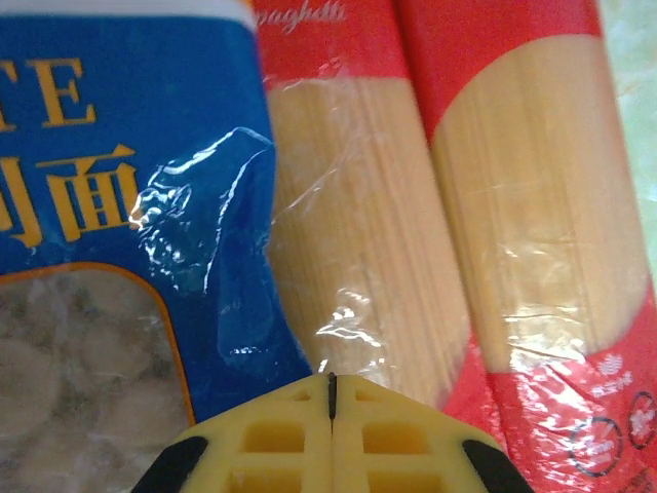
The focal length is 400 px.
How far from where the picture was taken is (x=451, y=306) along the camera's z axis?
0.134 meters

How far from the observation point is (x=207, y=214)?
8.5 centimetres

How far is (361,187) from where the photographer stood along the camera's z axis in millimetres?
118

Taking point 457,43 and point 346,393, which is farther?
point 457,43

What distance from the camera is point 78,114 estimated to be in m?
0.074

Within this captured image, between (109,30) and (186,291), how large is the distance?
5.2cm

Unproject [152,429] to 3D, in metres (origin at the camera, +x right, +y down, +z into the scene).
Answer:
(-0.038, 0.040, 0.087)

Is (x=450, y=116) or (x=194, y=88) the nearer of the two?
(x=194, y=88)

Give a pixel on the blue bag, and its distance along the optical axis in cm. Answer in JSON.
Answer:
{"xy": [113, 175], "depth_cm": 7.8}

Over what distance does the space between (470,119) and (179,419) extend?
12.5cm

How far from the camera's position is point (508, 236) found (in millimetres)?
139

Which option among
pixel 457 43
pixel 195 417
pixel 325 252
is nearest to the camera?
pixel 195 417

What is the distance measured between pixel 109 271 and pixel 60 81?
0.119ft

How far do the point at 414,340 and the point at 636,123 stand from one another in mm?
157

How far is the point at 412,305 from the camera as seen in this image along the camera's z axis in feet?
0.408

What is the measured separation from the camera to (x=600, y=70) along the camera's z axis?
15.1cm

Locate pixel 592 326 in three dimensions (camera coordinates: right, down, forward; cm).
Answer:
(9.4, 2.8, 14.2)

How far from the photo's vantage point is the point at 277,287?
11.0 centimetres
